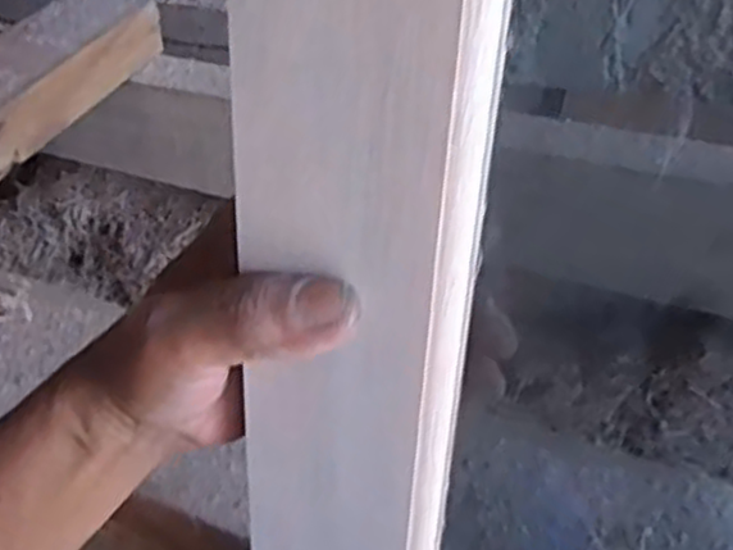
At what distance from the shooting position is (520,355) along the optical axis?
1.111 meters

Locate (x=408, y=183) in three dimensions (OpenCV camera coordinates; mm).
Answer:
(10, -24, 241)

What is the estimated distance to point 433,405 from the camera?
0.945 feet

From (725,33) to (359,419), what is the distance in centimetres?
78.6

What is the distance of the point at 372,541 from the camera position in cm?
33.0

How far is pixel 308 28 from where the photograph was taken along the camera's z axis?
226mm

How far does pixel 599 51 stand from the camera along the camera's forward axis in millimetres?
980

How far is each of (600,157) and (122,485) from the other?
528 millimetres

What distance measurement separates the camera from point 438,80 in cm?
22.3

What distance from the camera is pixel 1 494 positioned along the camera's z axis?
0.336 m

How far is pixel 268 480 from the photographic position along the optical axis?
334mm

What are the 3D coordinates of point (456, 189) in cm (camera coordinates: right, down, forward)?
(2.2, -2.3, 24.2)

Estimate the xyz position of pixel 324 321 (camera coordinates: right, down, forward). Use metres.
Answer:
(-0.013, 0.013, 0.259)

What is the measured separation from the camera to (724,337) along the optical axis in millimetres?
1041
